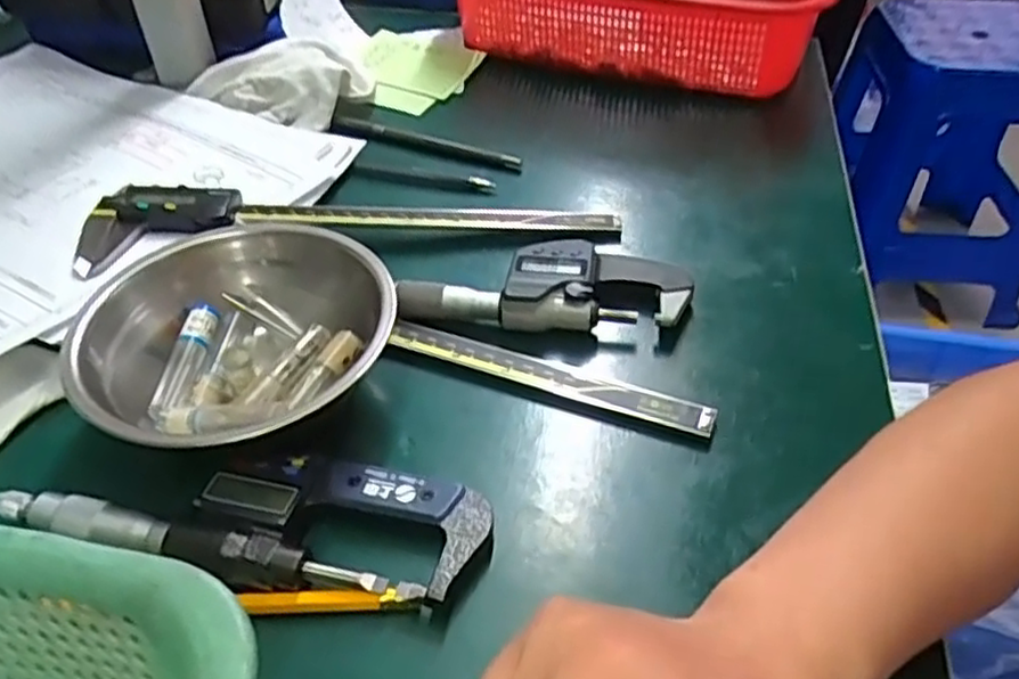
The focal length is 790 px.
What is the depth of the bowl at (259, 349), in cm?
33.3
